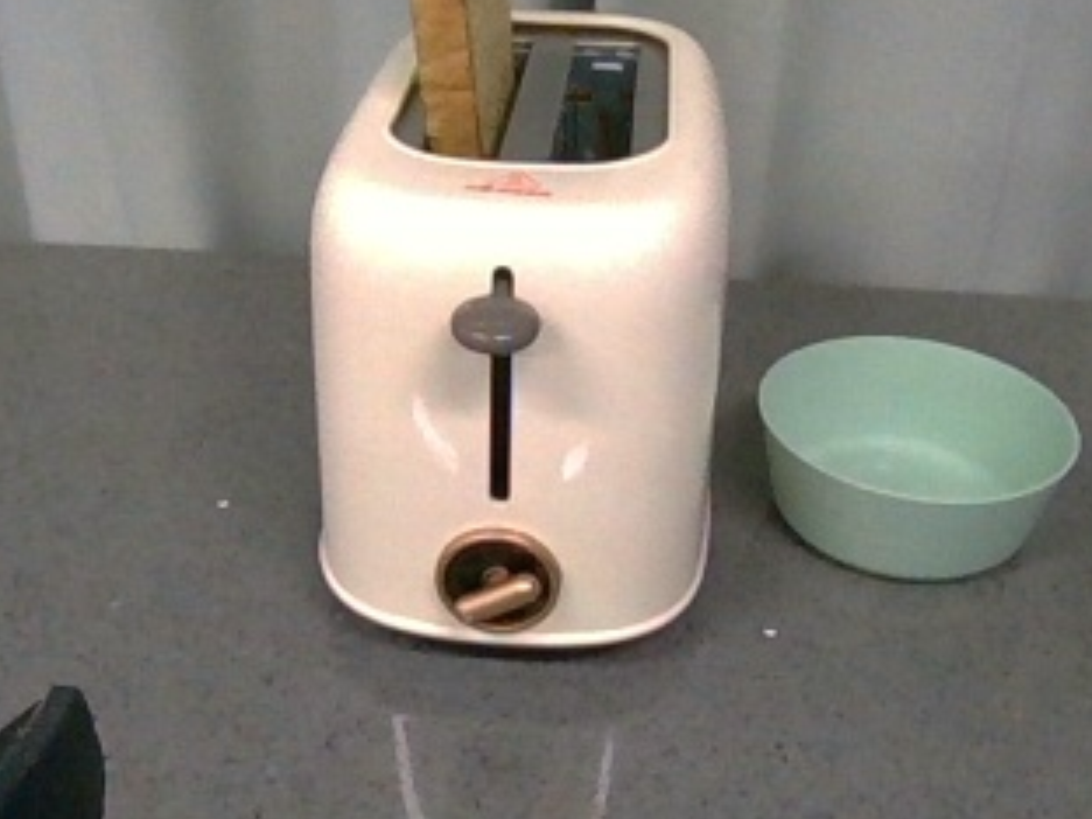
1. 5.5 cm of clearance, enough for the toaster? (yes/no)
no
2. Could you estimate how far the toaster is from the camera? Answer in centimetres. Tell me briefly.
Estimated at 38.0 cm.
